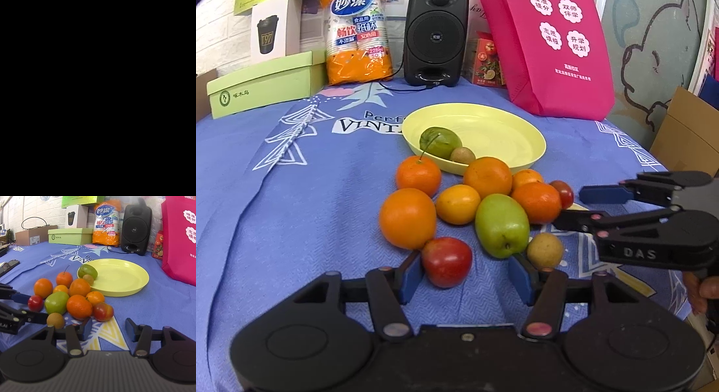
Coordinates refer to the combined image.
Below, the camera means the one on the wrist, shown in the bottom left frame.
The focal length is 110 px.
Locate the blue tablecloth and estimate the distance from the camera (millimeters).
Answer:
(174, 304), 211 millimeters

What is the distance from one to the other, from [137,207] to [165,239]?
19.9cm

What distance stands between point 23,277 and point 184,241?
53.9 cm

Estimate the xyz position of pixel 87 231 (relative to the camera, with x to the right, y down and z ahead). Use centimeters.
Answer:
(-6.4, -32.7, 52.4)

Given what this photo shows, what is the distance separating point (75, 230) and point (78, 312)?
507 millimetres

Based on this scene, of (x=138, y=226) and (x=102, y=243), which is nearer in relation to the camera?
(x=138, y=226)

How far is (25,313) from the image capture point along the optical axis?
129 millimetres

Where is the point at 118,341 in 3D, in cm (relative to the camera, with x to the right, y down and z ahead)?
(2.5, 6.3, 13.6)

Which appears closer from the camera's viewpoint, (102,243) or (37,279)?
(37,279)

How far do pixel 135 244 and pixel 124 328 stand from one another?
410mm

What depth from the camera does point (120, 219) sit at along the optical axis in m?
0.51

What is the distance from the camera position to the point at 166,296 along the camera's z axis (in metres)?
0.23

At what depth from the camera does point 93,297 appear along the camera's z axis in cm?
18.1

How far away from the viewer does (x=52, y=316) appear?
14.7cm

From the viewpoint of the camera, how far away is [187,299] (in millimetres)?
225

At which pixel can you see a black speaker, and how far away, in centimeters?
(135,227), 40.2 centimeters

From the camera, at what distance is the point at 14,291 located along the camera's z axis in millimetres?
165

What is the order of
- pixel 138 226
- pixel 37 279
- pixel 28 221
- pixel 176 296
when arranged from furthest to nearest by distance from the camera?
pixel 28 221 > pixel 138 226 > pixel 37 279 > pixel 176 296

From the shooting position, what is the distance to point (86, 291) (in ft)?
0.65
